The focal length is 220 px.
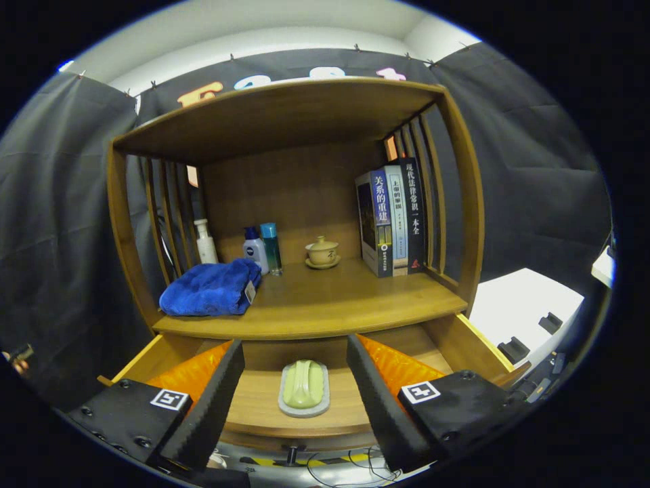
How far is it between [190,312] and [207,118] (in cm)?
39.1

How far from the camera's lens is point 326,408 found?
0.743ft

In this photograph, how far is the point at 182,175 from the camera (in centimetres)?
45.8

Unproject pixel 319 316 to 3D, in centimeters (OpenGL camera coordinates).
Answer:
(-0.7, -13.0, -33.4)

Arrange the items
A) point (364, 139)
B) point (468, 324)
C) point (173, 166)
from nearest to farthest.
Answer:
point (468, 324)
point (173, 166)
point (364, 139)

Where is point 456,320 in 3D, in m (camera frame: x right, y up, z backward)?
(0.221, -0.136, -0.295)

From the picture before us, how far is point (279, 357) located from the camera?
0.374 meters

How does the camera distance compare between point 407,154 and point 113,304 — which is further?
point 113,304

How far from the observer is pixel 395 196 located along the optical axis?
0.428 metres

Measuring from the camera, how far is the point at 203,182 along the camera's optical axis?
57.7 cm

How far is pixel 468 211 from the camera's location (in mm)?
278

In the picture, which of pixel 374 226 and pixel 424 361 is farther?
pixel 374 226

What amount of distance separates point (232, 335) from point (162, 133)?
0.421 m

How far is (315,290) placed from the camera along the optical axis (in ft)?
1.445

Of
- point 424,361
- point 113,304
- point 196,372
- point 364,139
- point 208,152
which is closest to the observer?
point 196,372

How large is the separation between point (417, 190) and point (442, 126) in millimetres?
675

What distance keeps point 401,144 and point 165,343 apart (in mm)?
708

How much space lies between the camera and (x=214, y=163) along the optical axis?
56.8 cm

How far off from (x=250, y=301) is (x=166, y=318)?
0.580 feet

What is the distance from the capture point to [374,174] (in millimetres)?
422

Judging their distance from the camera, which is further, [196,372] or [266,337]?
[266,337]

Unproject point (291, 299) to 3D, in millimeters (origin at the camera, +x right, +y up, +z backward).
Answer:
(-62, -120, -406)

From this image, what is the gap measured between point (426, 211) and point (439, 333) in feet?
0.906
